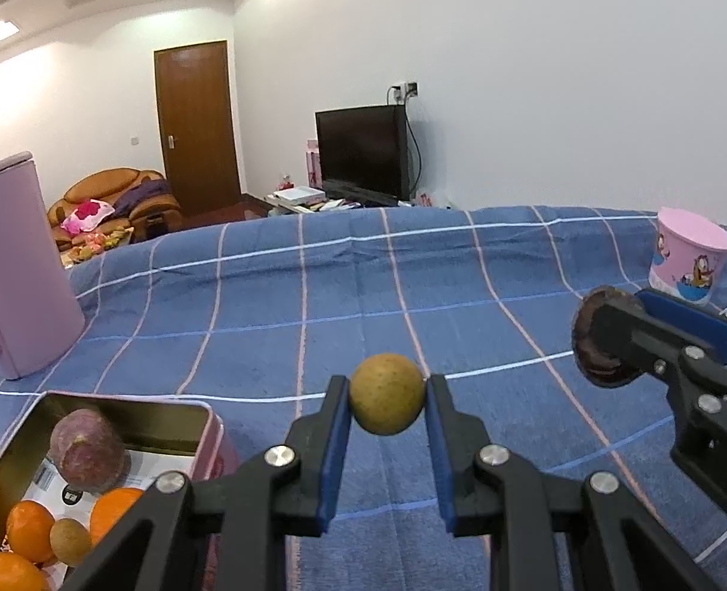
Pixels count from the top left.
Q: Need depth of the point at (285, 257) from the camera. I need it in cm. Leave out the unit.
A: 35.7
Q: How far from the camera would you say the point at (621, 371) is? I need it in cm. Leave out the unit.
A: 11.3
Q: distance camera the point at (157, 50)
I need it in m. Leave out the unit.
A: 2.868
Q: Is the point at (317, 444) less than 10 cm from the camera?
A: yes
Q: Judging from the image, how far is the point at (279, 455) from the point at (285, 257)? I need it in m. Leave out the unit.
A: 0.293
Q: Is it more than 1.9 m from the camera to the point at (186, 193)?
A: yes
